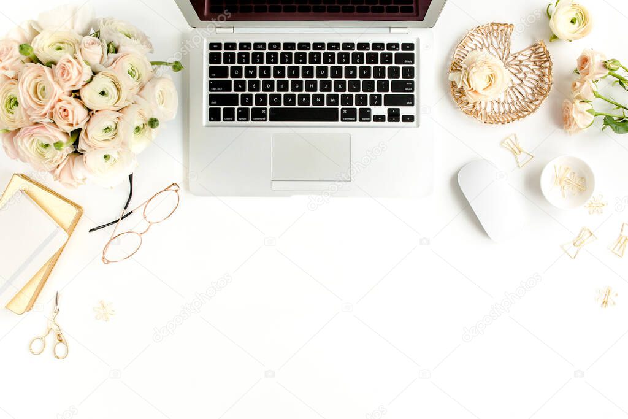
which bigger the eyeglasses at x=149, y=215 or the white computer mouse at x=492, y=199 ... the eyeglasses
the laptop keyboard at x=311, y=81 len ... 27.0 cm
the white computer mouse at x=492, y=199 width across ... 6.0 cm
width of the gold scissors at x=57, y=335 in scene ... 4.4 cm
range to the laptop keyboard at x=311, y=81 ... 66.7 cm
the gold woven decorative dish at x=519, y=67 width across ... 13.5 cm
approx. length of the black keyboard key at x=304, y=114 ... 8.8 cm
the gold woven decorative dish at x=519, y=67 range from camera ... 69.1 cm
